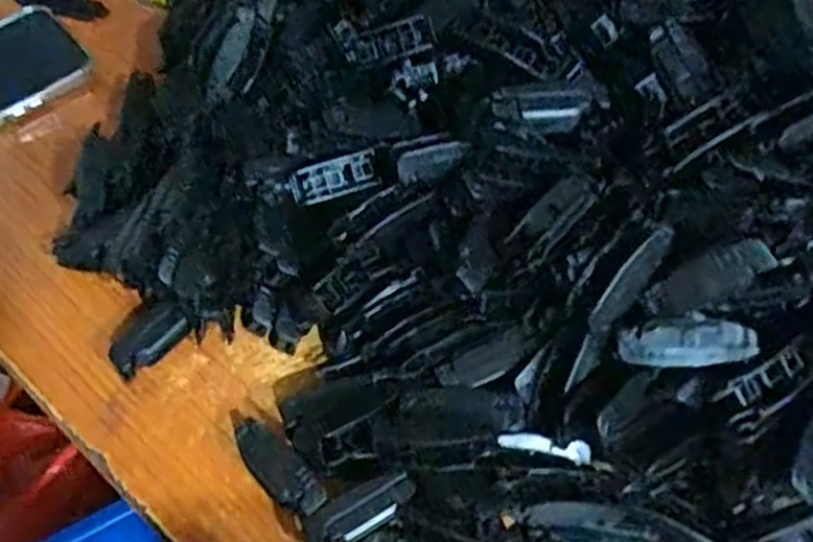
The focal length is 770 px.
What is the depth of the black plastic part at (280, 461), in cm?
32.4
